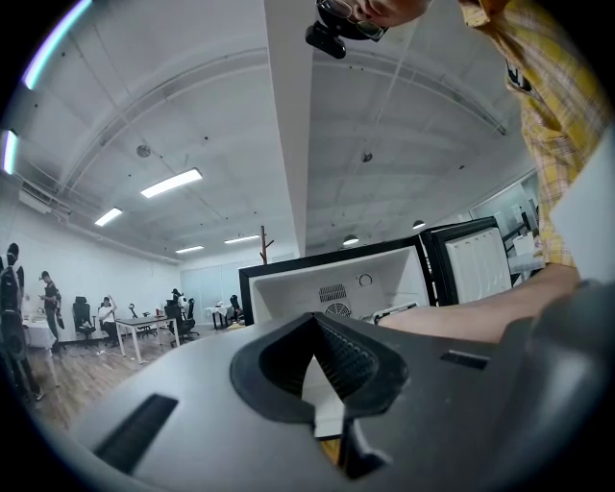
**Question:** Verify: the surface at (302, 186) has smaller depth from the camera than the surface at (402, 128). Reply YES or NO.
**Answer:** YES

**Question:** Is a fridge visible? Reply YES or NO.
**Answer:** YES

**Question:** Tell me how far into the scene the surface at (190, 320) sits, measured from the camera. Give it in feet. Don't use digits.
**Answer:** nine feet

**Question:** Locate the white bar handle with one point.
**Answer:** not found

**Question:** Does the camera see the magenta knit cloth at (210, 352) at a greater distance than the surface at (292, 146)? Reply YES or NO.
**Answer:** can't see any magenta knit cloth

